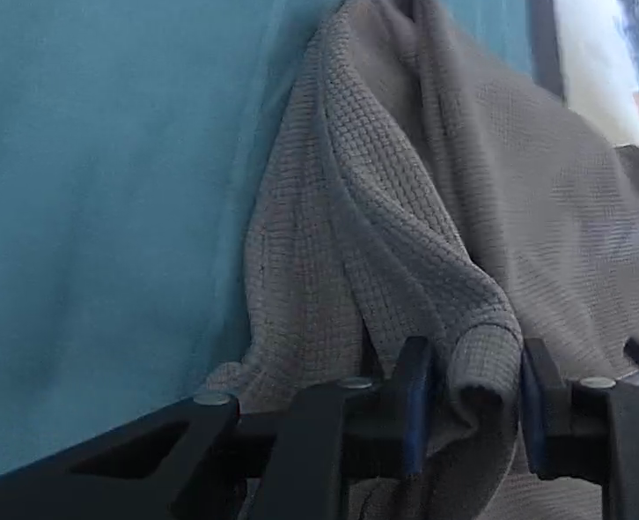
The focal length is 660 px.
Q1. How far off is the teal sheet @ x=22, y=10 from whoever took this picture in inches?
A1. 6.2 in.

